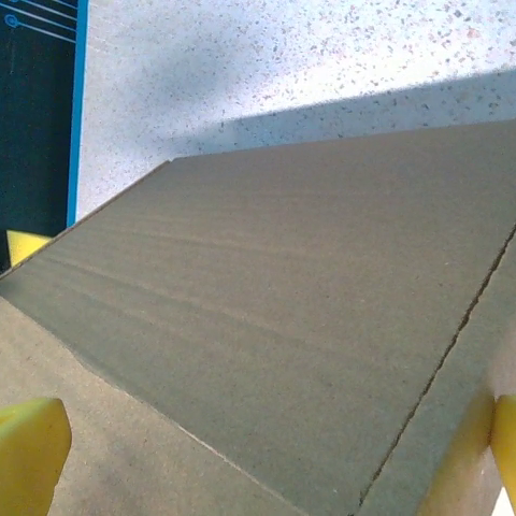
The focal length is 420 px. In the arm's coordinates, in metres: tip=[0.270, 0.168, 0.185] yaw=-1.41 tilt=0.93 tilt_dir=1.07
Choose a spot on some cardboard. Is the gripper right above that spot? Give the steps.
Cardboard: pixel (282, 330)
Where the gripper would land: (276, 418)
Offset right in the image: about -0.011 m
Offset up in the image: about 0.018 m
Image right, in the arm's axes = (cos(yaw), sin(yaw)) = (cos(-1.41), sin(-1.41)) = (0.160, -0.987)
Image up, in the arm's axes = (-sin(yaw), cos(yaw)) = (0.987, 0.160)
Move = offset right * image right + offset up * image up = -0.011 * (0.160, -0.987) + 0.018 * (0.987, 0.160) = (0.016, 0.014) m
Goal = tip + move = (0.270, 0.168) + (0.016, 0.014) = (0.286, 0.182) m
Distance to move = sqrt(0.016^2 + 0.014^2) = 0.021 m
Lined up (within 0.02 m)? 0.021 >= 0.02, so no
